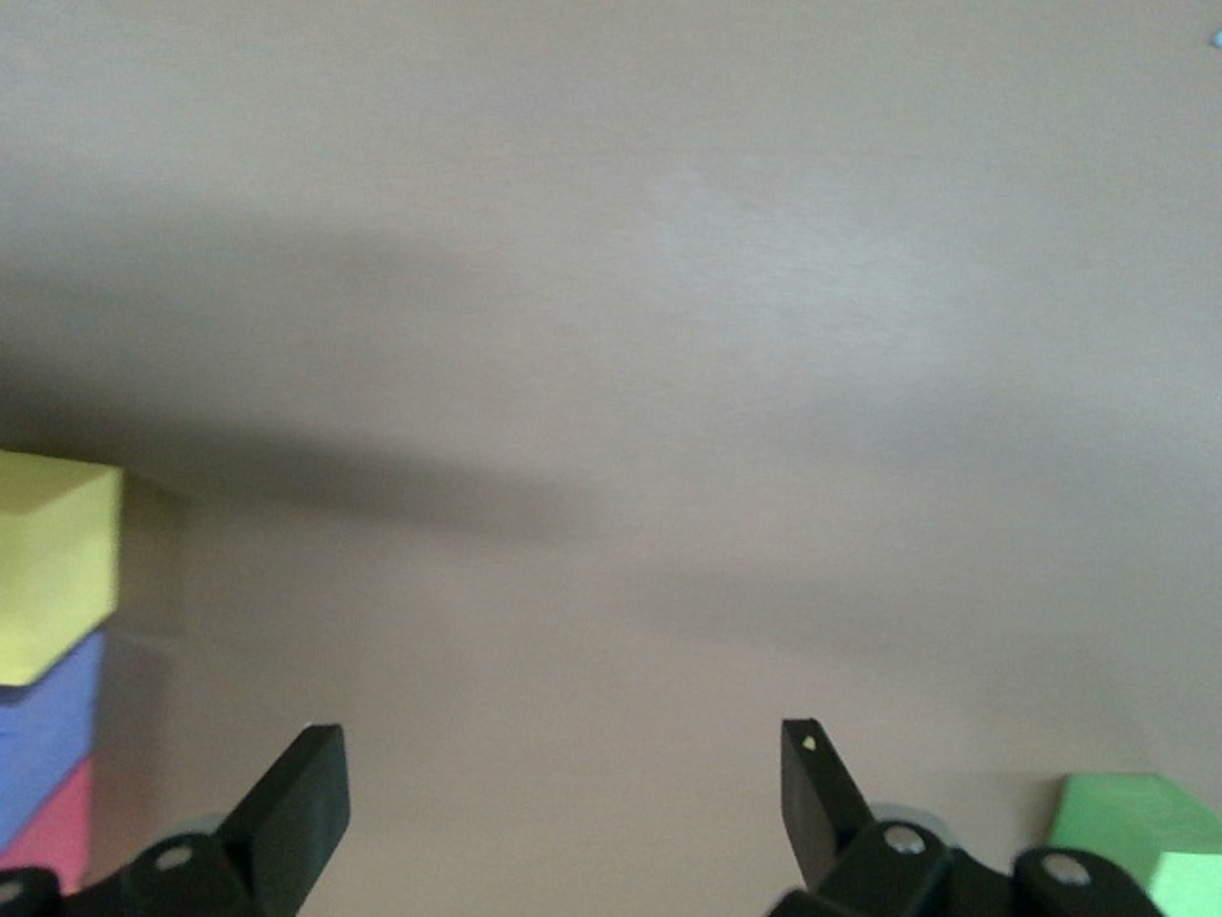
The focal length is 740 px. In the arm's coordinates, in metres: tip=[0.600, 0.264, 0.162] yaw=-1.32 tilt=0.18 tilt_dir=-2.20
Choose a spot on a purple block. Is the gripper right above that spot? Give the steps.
Purple block: at (44, 715)
Going straight down, the gripper lands at: (543, 504)
Error right in the picture ≈ -0.195 m
Error up in the picture ≈ -0.064 m
Picture right, in the arm's axes = (cos(yaw), sin(yaw)) = (cos(-1.32), sin(-1.32)) = (0.248, -0.969)
Picture up, in the arm's axes = (-sin(yaw), cos(yaw)) = (0.969, 0.248)
Move = error right × picture right + error up × picture up = -0.195 × (0.248, -0.969) + (-0.064) × (0.969, 0.248) = (-0.110, 0.173) m
Goal = tip + move = (0.600, 0.264) + (-0.110, 0.173) = (0.490, 0.437) m
Distance to move = √((-0.110)² + 0.173²) = 0.205 m
Lined up (within 0.02 m)? 0.205 ≥ 0.02, so no
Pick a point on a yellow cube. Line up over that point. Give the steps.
Yellow cube: at (58, 505)
Going straight down, the gripper lands at: (543, 504)
Error right in the picture ≈ -0.172 m
Error up in the picture ≈ 0.020 m
Picture right, in the arm's axes = (cos(yaw), sin(yaw)) = (cos(-1.32), sin(-1.32)) = (0.248, -0.969)
Picture up, in the arm's axes = (-sin(yaw), cos(yaw)) = (0.969, 0.248)
Move = error right × picture right + error up × picture up = -0.172 × (0.248, -0.969) + 0.020 × (0.969, 0.248) = (-0.023, 0.172) m
Goal = tip + move = (0.600, 0.264) + (-0.023, 0.172) = (0.577, 0.436) m
Distance to move = √((-0.023)² + 0.172²) = 0.174 m
Lined up before moving (within 0.02 m)? 0.174 ≥ 0.02, so no
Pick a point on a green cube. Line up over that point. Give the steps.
Green cube: at (1138, 820)
Going straight down, the gripper lands at: (543, 504)
Error right in the picture ≈ 0.294 m
Error up in the picture ≈ -0.173 m
Picture right, in the arm's axes = (cos(yaw), sin(yaw)) = (cos(-1.32), sin(-1.32)) = (0.248, -0.969)
Picture up, in the arm's axes = (-sin(yaw), cos(yaw)) = (0.969, 0.248)
Move = error right × picture right + error up × picture up = 0.294 × (0.248, -0.969) + (-0.173) × (0.969, 0.248) = (-0.095, -0.328) m
Goal = tip + move = (0.600, 0.264) + (-0.095, -0.328) = (0.505, -0.064) m
Distance to move = √((-0.095)² + (-0.328)²) = 0.341 m
Lined up before moving (within 0.02 m)? 0.341 ≥ 0.02, so no
